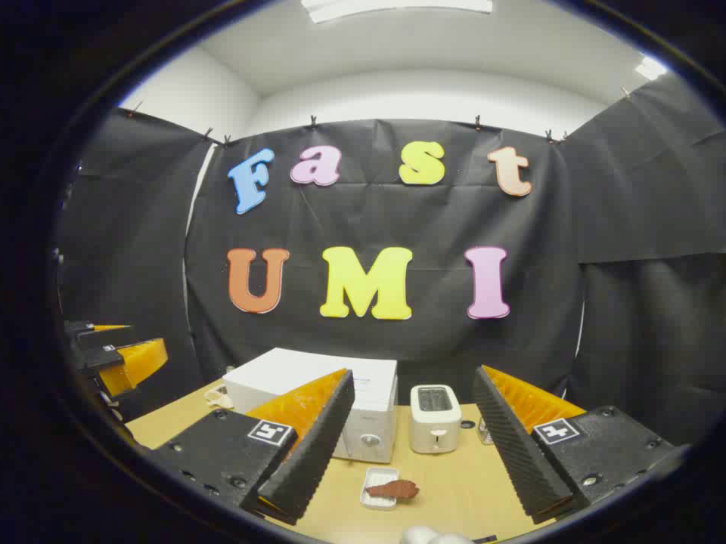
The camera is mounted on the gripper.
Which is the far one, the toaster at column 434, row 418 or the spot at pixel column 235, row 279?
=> the spot at pixel column 235, row 279
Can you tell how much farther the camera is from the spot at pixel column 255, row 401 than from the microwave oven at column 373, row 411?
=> around 2.7 in
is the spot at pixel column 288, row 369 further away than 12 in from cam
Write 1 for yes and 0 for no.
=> 1
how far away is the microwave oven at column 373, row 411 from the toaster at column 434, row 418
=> around 6.8 in
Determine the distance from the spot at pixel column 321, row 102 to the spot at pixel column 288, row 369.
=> around 56.8 in
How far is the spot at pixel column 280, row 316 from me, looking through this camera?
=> around 38.1 in
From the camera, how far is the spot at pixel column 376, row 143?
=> around 37.8 in
